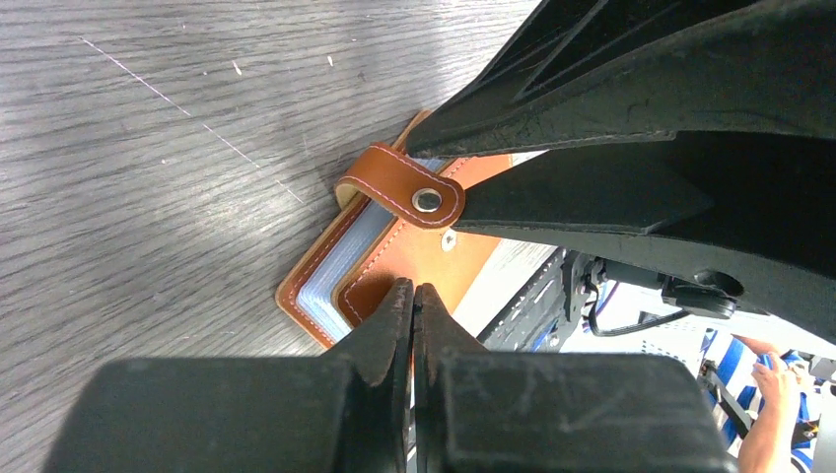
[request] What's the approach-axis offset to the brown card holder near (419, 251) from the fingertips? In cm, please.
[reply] roughly 1.2 centimeters
